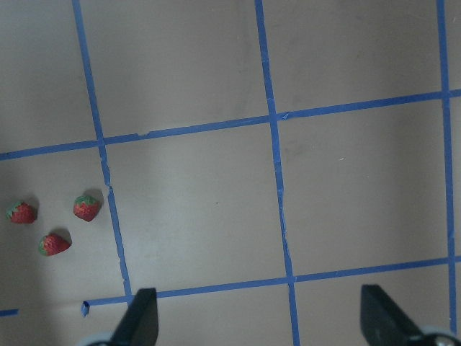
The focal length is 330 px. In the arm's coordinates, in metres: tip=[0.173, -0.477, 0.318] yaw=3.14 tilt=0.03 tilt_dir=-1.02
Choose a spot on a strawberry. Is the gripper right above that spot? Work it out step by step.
Strawberry: at (21, 213)
Going straight down, the gripper lands at: (246, 197)
Offset right in the picture ≈ -0.311 m
Offset up in the picture ≈ -0.011 m
Picture right, in the arm's axes = (cos(yaw), sin(yaw)) = (cos(3.14), sin(3.14)) = (-1.000, 0.002)
Picture up, in the arm's axes = (-sin(yaw), cos(yaw)) = (-0.002, -1.000)
Move = offset right · picture right + offset up · picture up = -0.311 · (-1.000, 0.002) + (-0.011) · (-0.002, -1.000) = (0.311, 0.010) m
Target = tip + move = (0.173, -0.477) + (0.311, 0.010) = (0.484, -0.467) m
Distance to move = √(0.311² + 0.010²) = 0.311 m
Lined up (within 0.02 m)? 0.311 ≥ 0.02, so no
